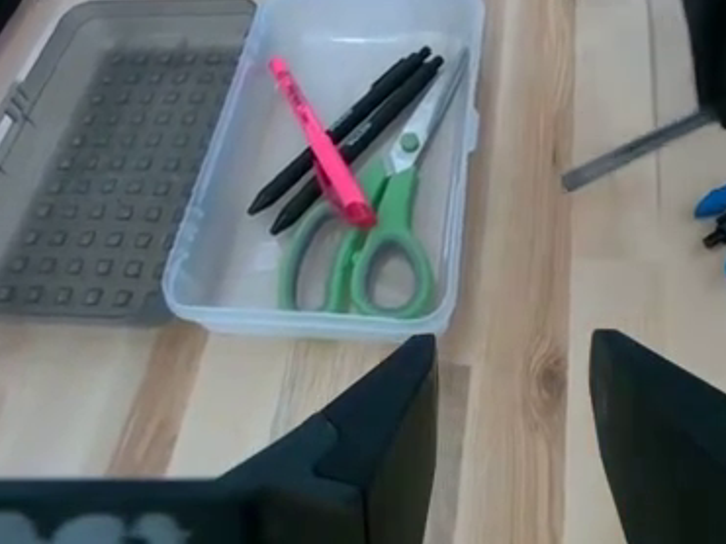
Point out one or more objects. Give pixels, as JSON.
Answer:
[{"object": "small clear plastic supply box", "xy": [419, 276]}]

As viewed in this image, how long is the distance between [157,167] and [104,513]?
0.368m

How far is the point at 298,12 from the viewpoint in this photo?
390 mm

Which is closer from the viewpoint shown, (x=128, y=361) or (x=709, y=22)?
(x=709, y=22)

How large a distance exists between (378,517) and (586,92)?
1.099ft

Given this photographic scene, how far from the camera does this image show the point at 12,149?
0.392m

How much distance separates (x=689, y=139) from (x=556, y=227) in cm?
9.1

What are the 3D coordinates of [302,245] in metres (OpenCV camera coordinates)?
(-0.029, -0.013, 0.326)

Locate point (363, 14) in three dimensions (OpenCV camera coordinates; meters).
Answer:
(0.001, -0.156, 0.384)

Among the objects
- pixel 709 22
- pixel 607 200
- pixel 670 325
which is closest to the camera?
pixel 709 22

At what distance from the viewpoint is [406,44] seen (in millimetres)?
388

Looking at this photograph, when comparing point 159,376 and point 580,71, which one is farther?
point 580,71

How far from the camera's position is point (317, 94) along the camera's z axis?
38.5 cm

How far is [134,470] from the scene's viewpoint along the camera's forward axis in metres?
0.304

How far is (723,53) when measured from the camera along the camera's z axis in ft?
0.754

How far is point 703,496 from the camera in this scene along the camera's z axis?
0.207ft

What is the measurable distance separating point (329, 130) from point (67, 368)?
17.9 centimetres

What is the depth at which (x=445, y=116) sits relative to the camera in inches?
14.05
